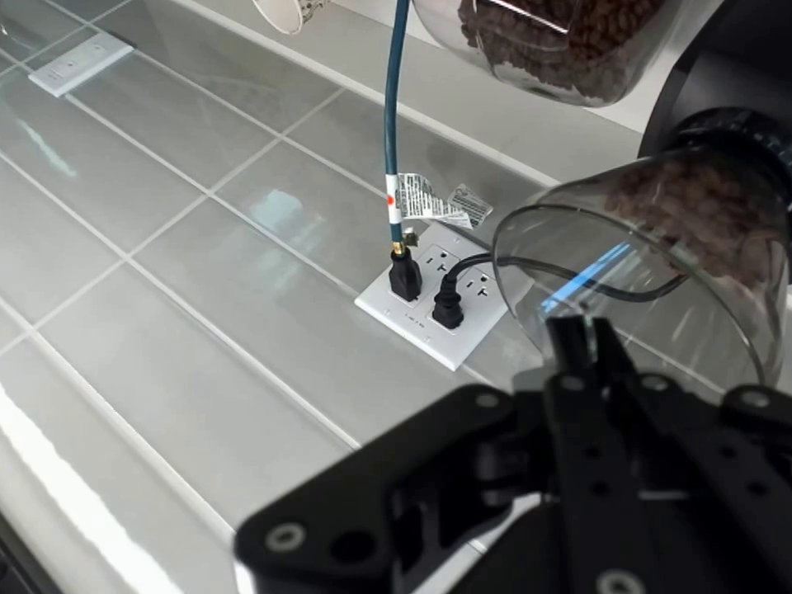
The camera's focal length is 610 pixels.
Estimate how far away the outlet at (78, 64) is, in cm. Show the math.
Real size ≈ 11.4 cm
Opposite edges: (41, 87), (120, 40)
Size in the image = √((120 − 41)² + (87 − 40)²) = 92 px
Depth = focal length × real size / size in the image = 610 × 11.4 / 92 = 75.6 cm
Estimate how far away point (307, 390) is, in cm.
49.1
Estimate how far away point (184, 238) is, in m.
0.596
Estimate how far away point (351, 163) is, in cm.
63.9
